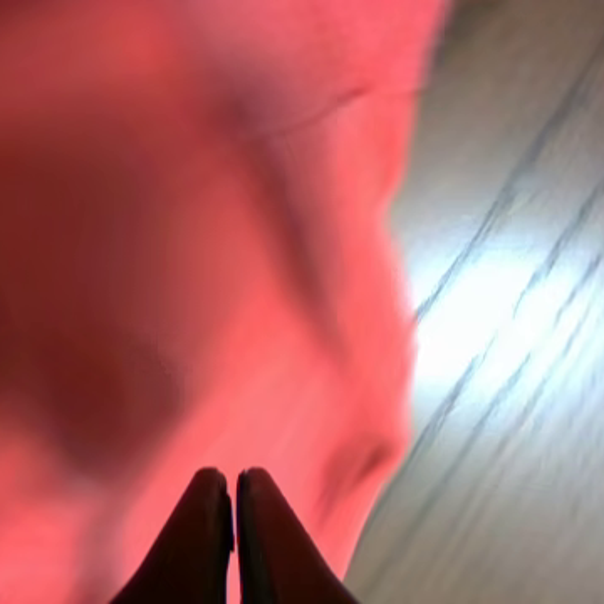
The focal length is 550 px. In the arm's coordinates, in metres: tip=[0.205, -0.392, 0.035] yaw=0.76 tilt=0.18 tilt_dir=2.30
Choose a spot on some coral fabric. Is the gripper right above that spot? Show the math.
Coral fabric: pixel (135, 321)
Going straight down, the gripper lands at: (229, 410)
Offset right in the image: about -0.020 m
Offset up in the image: about 0.023 m
Image right, in the arm's axes = (cos(yaw), sin(yaw)) = (cos(0.76), sin(0.76)) = (0.725, 0.689)
Image up, in the arm's axes = (-sin(yaw), cos(yaw)) = (-0.689, 0.725)
Move = offset right * image right + offset up * image up = -0.020 * (0.725, 0.689) + 0.023 * (-0.689, 0.725) = (-0.030, 0.003) m
Goal = tip + move = (0.205, -0.392) + (-0.030, 0.003) = (0.175, -0.389) m
Length of the move = sqrt((-0.030)^2 + 0.003^2) = 0.030 m
Lined up (within 0.02 m)? 0.030 >= 0.02, so no
